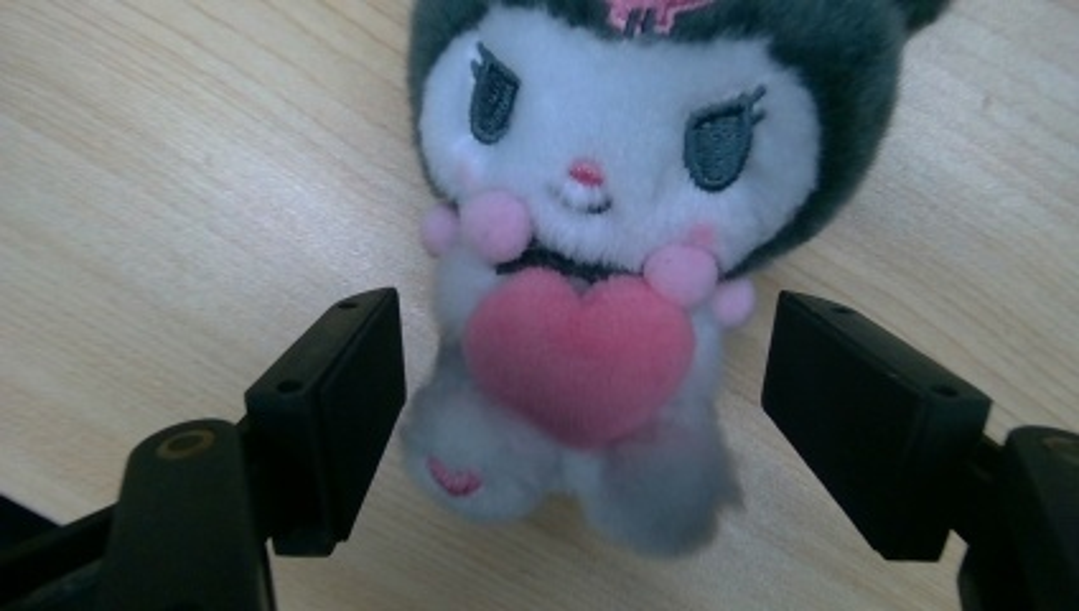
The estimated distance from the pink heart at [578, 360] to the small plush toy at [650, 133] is 3.0 centimetres.
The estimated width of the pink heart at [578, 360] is 2.8 centimetres.
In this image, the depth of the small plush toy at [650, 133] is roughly 7.0 centimetres.
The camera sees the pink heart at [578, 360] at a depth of 7.3 centimetres.
